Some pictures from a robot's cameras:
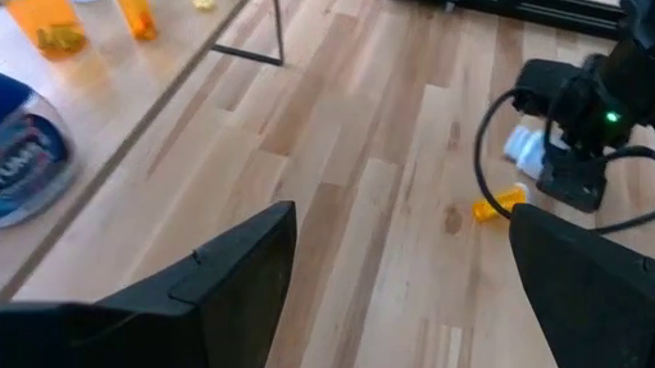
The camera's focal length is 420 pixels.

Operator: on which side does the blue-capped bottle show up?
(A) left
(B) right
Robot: A
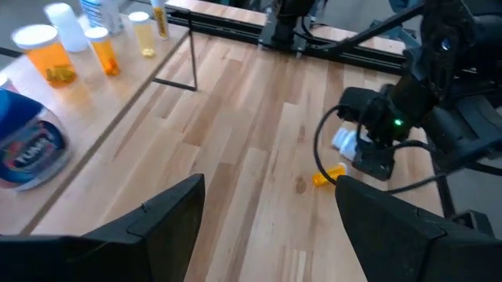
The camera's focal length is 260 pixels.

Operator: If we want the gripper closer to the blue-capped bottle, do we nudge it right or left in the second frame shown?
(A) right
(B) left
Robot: B
